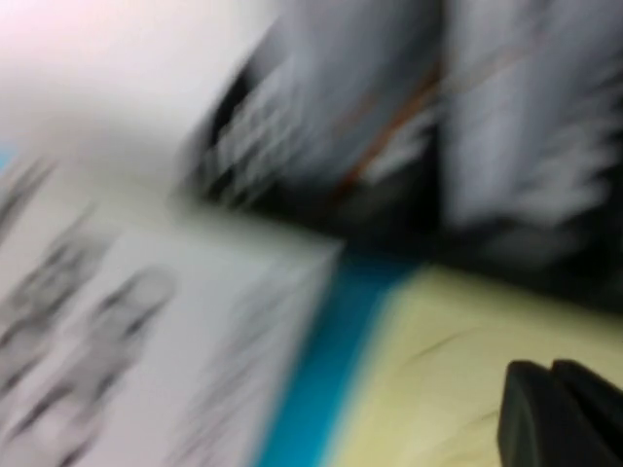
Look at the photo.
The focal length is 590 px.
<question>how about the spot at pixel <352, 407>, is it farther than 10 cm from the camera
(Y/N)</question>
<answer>Y</answer>
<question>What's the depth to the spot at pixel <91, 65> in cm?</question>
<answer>39.1 cm</answer>
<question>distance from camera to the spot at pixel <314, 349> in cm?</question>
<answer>20.2 cm</answer>
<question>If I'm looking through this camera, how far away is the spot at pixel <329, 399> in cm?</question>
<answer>19.3 cm</answer>
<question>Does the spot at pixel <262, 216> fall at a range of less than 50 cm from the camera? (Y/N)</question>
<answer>Y</answer>
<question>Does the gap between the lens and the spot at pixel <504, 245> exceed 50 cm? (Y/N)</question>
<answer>N</answer>
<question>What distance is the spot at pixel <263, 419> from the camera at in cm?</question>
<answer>19.4 cm</answer>
